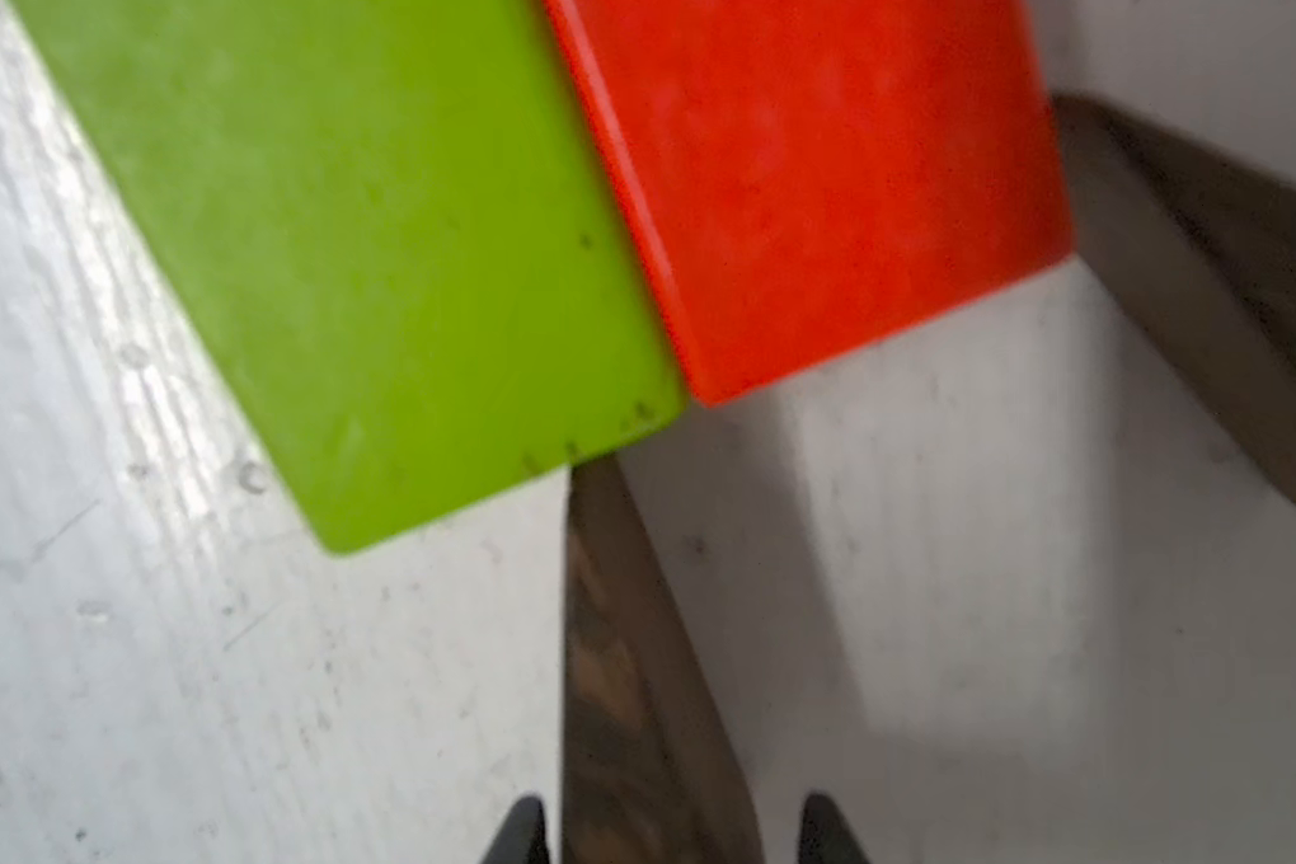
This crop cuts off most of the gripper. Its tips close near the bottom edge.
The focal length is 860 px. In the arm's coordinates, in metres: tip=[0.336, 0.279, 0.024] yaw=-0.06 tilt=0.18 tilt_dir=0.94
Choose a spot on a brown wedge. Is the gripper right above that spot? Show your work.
Brown wedge: pixel (651, 789)
Spot straight below the gripper: (679, 841)
Error right in the image: about -0.003 m
Error up in the image: about 0.023 m
Image right, in the arm's axes = (cos(yaw), sin(yaw)) = (cos(-0.06), sin(-0.06)) = (0.998, -0.060)
Image up, in the arm's axes = (-sin(yaw), cos(yaw)) = (0.060, 0.998)
Move = error right * image right + error up * image up = -0.003 * (0.998, -0.060) + 0.023 * (0.060, 0.998) = (-0.002, 0.023) m
New position = tip + move = (0.336, 0.279) + (-0.002, 0.023) = (0.334, 0.302) m
Distance to move = sqrt((-0.002)^2 + 0.023^2) = 0.023 m
Lined up (within 0.02 m)? 0.023 >= 0.02, so no
